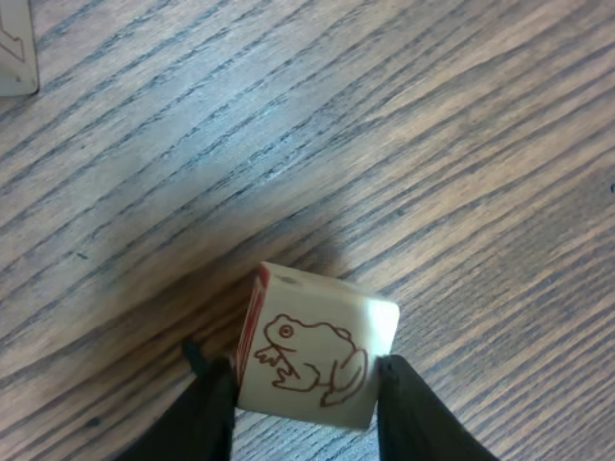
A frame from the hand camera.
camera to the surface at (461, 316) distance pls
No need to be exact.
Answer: 13 centimeters
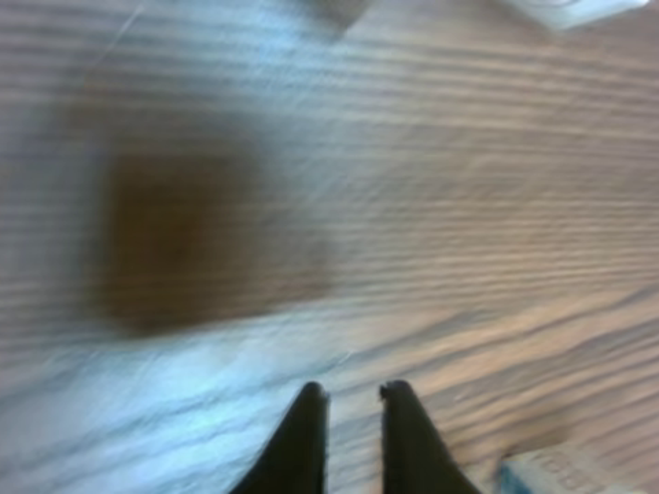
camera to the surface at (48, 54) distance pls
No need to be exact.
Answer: 9 centimeters
